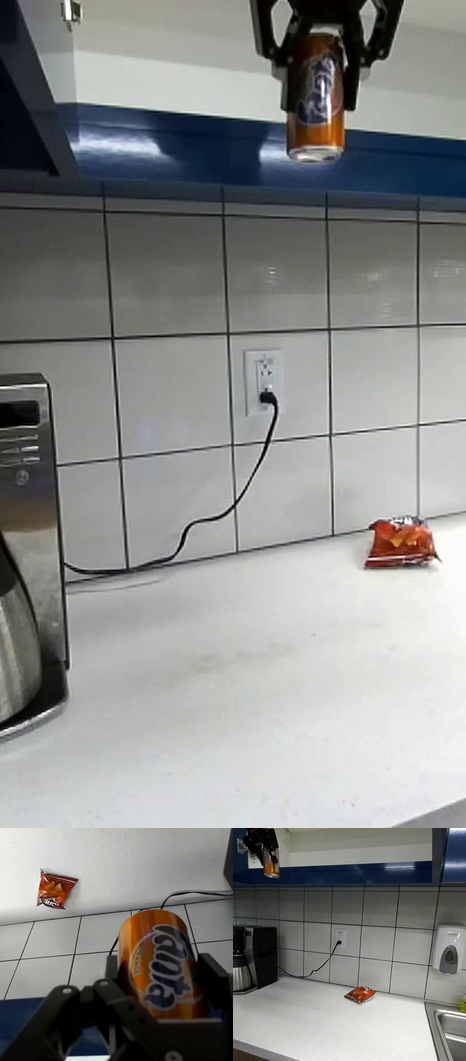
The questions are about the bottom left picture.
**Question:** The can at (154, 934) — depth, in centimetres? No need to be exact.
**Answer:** 15 cm or so.

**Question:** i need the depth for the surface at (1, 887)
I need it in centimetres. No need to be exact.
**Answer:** The surface at (1, 887) sits about 87 cm away.

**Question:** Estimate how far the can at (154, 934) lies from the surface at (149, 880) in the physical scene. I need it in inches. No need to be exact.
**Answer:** Best guess: 28 in.

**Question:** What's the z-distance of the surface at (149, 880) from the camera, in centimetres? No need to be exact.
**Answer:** Approximately 82 cm.

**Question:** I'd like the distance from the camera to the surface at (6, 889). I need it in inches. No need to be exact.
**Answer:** Roughly 34 in.

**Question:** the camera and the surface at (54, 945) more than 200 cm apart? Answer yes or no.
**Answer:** no

